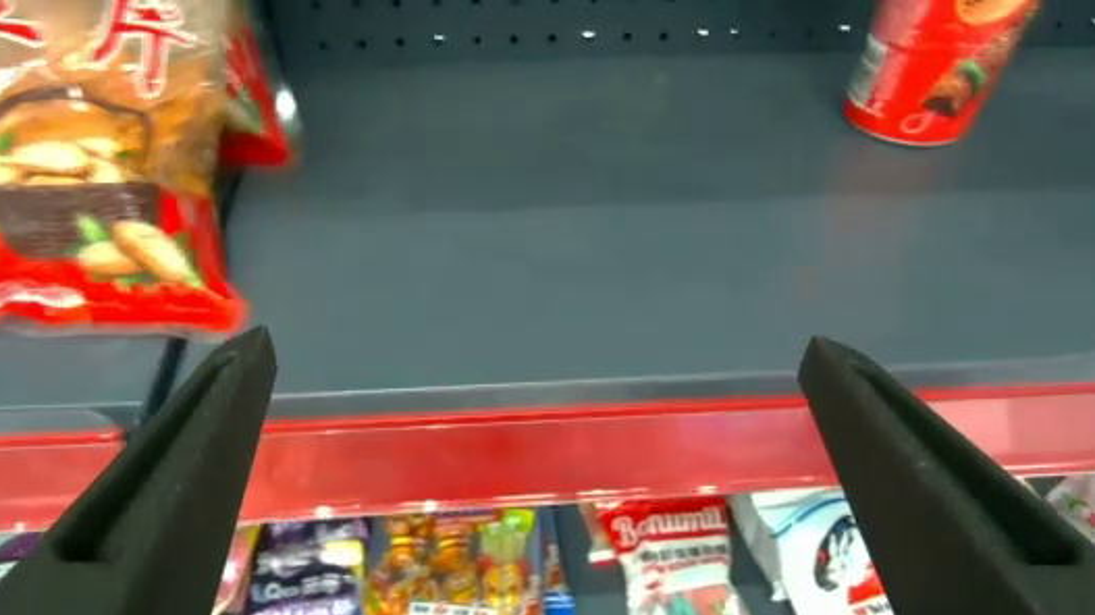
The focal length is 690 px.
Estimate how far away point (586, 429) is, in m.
0.247
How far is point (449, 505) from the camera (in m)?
0.257
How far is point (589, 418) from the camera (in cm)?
24.6
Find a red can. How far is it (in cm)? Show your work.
Position in the image: (942, 42)
Opposite edges: (869, 37), (994, 82)
Apparent span = sqrt((994 - 869)^2 + (82 - 37)^2) = 133 px
Physical span ≈ 6.5 cm
Distance from the camera = focal length * physical span / apparent span = 690 * 6.5 / 133 = 33.7 cm
